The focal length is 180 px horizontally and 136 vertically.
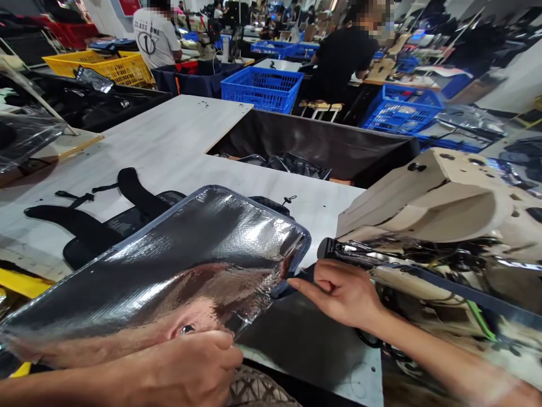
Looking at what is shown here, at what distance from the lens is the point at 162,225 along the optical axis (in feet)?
0.921

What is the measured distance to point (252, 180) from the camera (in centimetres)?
67.4

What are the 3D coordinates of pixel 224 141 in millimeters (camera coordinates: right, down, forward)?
(-431, -756, 1549)

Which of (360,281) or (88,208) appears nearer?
(360,281)

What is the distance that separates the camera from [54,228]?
0.397 m

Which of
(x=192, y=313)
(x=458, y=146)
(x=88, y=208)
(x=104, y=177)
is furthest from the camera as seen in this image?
(x=458, y=146)

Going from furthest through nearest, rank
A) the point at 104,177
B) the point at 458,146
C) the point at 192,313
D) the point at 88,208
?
the point at 458,146 → the point at 104,177 → the point at 88,208 → the point at 192,313

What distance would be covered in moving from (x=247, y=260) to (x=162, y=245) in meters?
0.139

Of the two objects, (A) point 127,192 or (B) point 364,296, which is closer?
(B) point 364,296

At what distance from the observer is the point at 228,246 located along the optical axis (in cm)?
27.3

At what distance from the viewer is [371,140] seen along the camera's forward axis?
1338 mm

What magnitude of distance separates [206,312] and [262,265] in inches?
4.71

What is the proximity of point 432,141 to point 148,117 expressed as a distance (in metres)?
2.605

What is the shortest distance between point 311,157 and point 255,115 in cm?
62.4

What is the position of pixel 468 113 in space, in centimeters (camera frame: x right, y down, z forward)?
(189.2, -117.3, 203.1)

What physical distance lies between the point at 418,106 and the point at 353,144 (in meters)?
0.971

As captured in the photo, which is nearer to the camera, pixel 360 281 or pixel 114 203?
pixel 360 281

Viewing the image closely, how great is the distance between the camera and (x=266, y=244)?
0.297 metres

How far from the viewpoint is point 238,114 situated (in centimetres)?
113.4

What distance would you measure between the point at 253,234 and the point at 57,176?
809mm

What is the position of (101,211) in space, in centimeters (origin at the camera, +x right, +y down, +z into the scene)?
(-52.8, 3.1, 46.8)

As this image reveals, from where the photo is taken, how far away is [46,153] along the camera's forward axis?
0.587 m

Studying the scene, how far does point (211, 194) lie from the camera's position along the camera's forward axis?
33.5cm
